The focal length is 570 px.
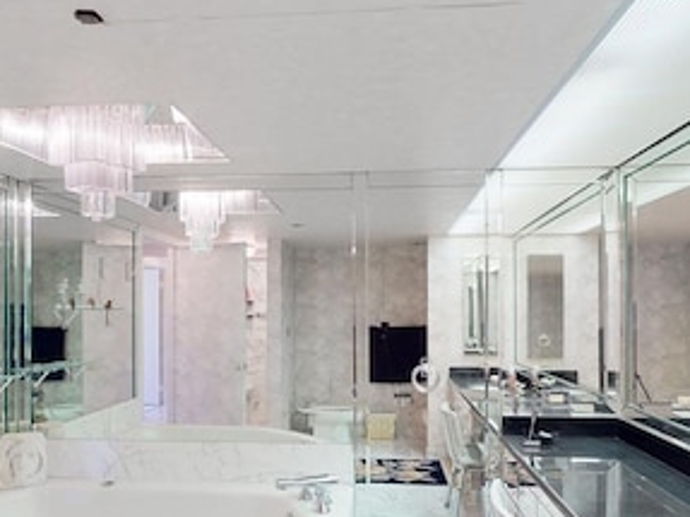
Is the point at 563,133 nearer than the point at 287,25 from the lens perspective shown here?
No

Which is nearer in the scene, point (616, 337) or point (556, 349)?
point (616, 337)

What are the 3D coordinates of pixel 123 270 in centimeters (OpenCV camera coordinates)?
(-141, 9, 362)

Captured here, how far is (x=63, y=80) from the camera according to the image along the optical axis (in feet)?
6.17

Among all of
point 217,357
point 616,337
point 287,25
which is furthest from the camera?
point 217,357

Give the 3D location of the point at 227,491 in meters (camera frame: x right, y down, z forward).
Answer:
(-0.64, 1.27, 3.00)

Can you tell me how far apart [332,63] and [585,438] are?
2.37 m

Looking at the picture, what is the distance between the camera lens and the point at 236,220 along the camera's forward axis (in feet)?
12.3

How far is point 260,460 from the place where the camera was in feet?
10.4

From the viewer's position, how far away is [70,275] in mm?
3434

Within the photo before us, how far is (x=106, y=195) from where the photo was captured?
248cm

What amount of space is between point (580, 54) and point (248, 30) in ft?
3.08

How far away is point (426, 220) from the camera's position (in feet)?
13.6

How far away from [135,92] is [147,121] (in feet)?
2.33

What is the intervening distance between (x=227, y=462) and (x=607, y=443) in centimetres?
204

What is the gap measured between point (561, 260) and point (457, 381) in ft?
3.90

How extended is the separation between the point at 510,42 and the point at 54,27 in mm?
1227

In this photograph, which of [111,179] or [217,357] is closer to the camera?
[111,179]

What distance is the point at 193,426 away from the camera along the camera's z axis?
11.2 feet

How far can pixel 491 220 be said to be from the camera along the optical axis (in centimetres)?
381

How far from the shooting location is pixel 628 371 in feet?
9.60

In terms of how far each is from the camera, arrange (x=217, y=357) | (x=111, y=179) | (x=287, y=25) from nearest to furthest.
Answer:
1. (x=287, y=25)
2. (x=111, y=179)
3. (x=217, y=357)

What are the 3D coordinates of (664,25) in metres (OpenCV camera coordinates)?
(0.93, -0.67, 1.76)
